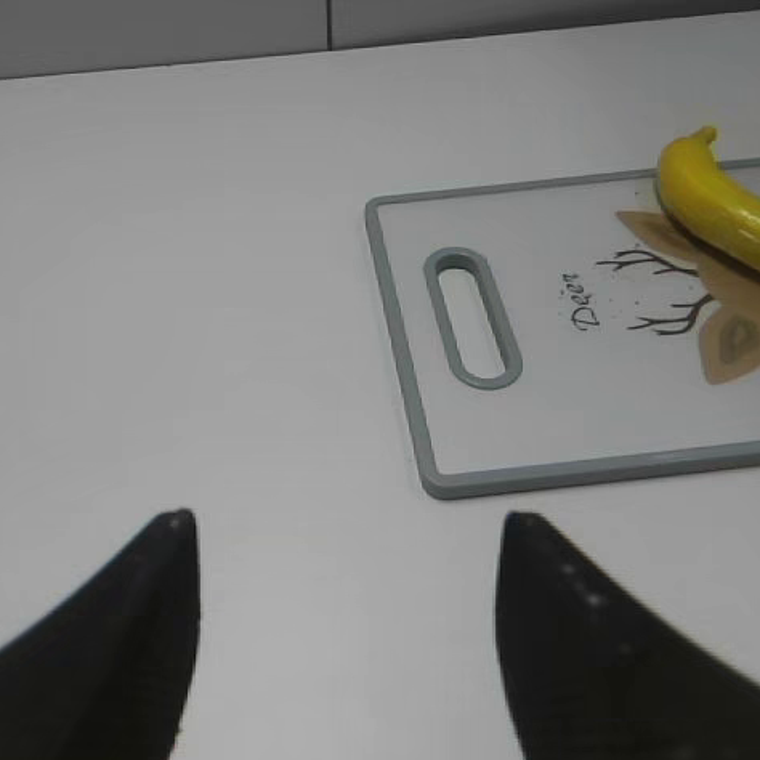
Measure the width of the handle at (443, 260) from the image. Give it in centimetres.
3.9 cm
